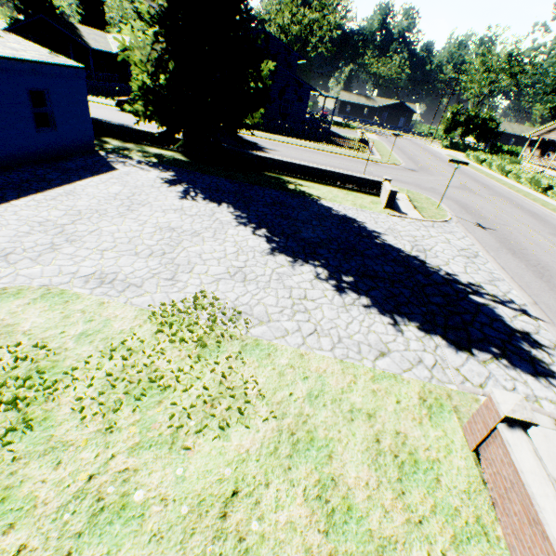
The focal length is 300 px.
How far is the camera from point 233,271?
7628 mm

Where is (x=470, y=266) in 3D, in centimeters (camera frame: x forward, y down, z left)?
(1016, -40, -665)

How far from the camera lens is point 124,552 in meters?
2.98

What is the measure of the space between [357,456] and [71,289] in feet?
19.8

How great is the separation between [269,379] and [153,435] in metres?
1.85

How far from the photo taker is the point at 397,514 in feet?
11.9

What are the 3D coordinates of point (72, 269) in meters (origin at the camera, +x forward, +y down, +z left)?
(6.63, -0.20, 4.52)

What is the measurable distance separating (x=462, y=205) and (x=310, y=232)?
12703mm

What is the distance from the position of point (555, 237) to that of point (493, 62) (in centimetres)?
7119

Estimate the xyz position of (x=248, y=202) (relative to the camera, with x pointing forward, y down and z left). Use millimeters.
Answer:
(12199, -3114, 1192)

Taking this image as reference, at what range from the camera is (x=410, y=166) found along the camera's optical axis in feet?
91.3

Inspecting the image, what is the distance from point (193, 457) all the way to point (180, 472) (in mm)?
233

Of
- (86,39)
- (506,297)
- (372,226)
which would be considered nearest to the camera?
(506,297)

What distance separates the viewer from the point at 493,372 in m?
5.92

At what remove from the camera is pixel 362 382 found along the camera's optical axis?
5.24 meters

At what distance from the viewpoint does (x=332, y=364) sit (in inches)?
216

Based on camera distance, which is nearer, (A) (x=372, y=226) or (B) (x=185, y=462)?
(B) (x=185, y=462)

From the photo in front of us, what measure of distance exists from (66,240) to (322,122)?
44.2 metres

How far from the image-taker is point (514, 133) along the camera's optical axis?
7465 cm

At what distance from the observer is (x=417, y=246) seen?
11018 mm

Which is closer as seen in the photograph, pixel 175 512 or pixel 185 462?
pixel 175 512

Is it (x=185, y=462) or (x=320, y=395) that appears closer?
(x=185, y=462)

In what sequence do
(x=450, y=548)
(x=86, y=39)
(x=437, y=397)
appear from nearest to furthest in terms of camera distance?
(x=450, y=548), (x=437, y=397), (x=86, y=39)
